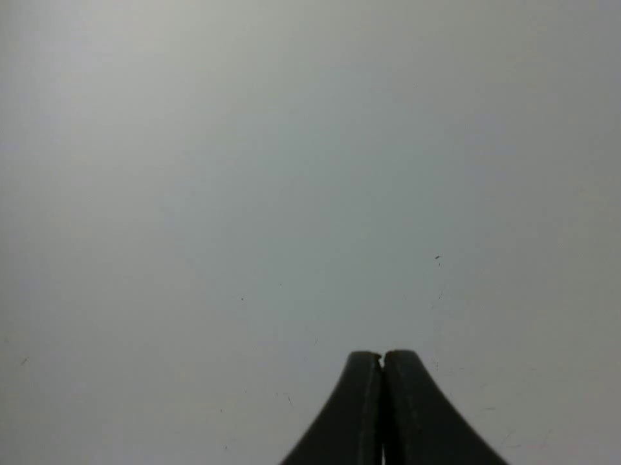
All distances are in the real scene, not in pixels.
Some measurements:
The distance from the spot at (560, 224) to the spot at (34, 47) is 0.607 m.
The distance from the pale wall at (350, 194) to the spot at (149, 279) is 0.250 m.
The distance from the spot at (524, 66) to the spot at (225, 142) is 0.309 m.
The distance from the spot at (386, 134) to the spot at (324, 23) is 0.130 m.
